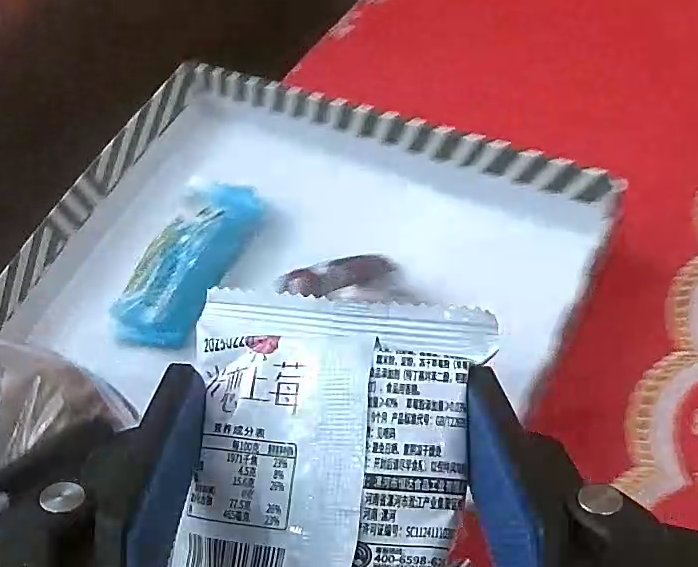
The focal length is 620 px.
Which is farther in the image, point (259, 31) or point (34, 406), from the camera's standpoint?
point (259, 31)

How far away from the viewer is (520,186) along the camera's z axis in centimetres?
22.5

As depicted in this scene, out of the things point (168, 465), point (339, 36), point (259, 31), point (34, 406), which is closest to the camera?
point (168, 465)

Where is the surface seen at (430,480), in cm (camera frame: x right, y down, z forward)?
(1.5, 3.5, 10.5)

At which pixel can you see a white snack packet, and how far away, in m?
(324,453), 0.107 m

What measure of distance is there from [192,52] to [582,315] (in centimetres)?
44.8

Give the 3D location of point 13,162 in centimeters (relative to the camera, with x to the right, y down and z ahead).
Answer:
(-26.2, -9.1, 42.4)

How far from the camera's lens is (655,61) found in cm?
26.8

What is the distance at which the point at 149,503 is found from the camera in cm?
8.0

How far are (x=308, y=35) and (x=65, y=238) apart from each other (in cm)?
45.9

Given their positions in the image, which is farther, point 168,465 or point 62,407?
point 62,407

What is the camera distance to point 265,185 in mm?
285

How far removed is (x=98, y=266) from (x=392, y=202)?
0.147m

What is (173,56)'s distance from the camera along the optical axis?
51.1 centimetres

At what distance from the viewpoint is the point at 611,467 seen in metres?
0.185

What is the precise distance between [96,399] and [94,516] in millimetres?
102

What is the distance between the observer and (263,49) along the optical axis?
598mm

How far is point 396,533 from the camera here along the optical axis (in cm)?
10.2
